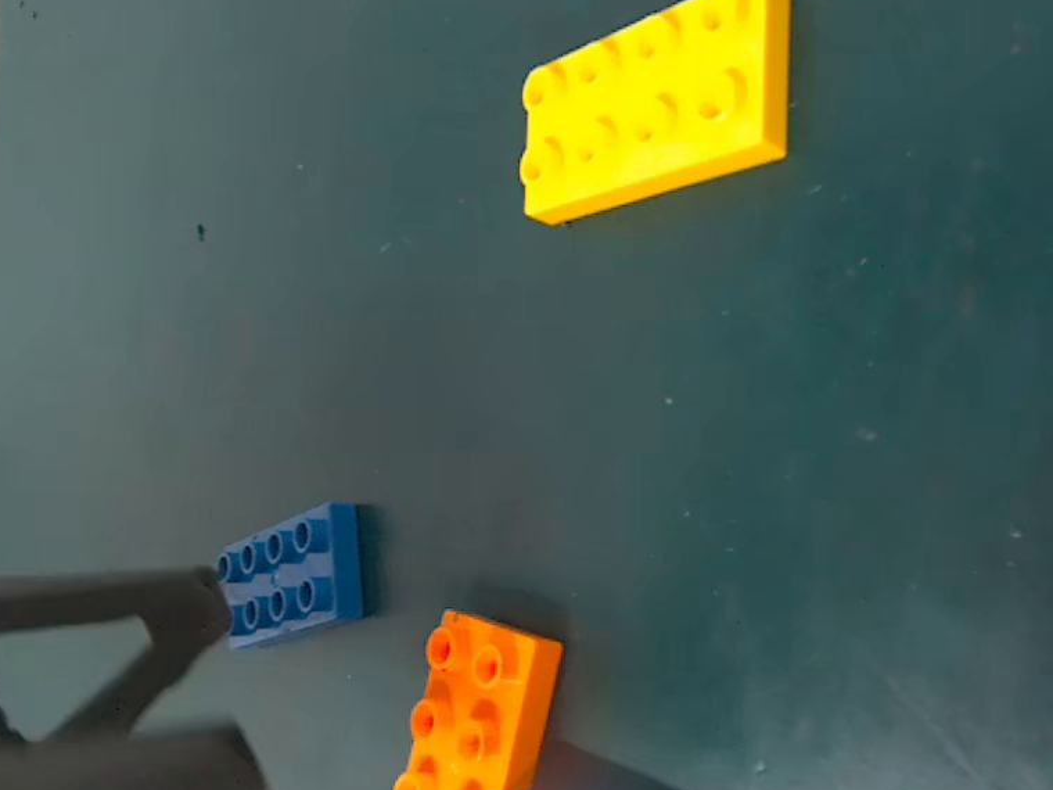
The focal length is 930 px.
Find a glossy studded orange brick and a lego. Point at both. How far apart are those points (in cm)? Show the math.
Glossy studded orange brick: pixel (481, 713), depth ~ 20.8 cm
Lego: pixel (656, 111), depth ~ 19.5 cm
Gap across the image ~ 12.5 cm
Depth gap = 20.8 - 19.5 = 1.3 cm
Distance = sqrt(gap across the image**2 + depth gap**2) = sqrt(12.5**2 + 1.3**2) = 12.6 cm
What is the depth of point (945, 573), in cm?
15.7
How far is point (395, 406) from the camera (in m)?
0.27
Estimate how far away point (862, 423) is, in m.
0.17
